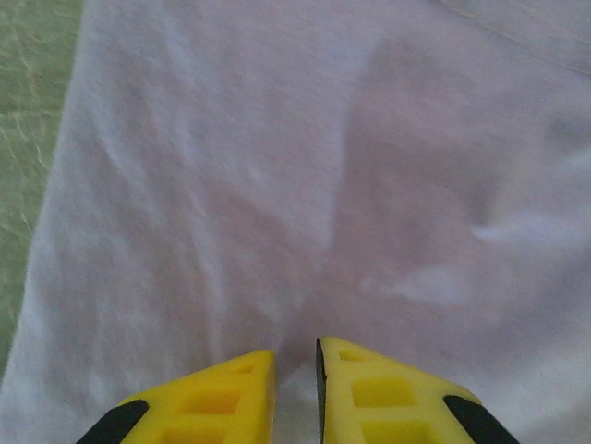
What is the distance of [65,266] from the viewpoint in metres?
0.095

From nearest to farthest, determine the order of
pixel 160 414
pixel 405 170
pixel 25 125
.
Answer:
1. pixel 160 414
2. pixel 25 125
3. pixel 405 170

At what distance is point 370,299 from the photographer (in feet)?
0.384

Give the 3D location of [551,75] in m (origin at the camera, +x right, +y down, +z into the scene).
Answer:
(0.082, -0.047, 0.114)

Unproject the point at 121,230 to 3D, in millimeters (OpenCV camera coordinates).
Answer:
(-45, 2, 96)

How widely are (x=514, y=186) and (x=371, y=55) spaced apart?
6.5 cm

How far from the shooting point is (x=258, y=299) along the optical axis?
0.109 meters

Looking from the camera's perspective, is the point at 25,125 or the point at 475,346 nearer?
the point at 25,125

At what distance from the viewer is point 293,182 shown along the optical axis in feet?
0.339

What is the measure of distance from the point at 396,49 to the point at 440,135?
0.028m

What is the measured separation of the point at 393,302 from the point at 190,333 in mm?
65

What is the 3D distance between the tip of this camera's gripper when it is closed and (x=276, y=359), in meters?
0.023

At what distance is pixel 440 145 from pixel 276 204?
0.176 feet

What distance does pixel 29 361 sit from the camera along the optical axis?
98 millimetres

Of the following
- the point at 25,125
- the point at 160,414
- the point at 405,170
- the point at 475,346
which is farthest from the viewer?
the point at 475,346

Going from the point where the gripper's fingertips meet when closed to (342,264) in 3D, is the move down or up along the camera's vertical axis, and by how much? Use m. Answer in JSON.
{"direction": "up", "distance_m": 0.022}

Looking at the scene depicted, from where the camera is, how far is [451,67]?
0.348ft

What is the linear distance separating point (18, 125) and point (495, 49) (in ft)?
0.431

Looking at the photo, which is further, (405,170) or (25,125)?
(405,170)

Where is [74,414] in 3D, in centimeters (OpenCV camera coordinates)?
(-6.3, 5.6, 10.4)

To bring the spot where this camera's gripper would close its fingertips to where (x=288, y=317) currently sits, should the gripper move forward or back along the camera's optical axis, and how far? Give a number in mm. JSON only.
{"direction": "forward", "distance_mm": 19}

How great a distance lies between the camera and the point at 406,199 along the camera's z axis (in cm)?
11.2

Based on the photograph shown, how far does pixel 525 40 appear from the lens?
0.109 meters

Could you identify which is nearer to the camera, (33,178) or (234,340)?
(33,178)

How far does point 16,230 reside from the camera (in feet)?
0.298

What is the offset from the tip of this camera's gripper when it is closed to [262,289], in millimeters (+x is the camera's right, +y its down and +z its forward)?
(-10, -15, 15)

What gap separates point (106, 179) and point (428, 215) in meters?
0.094
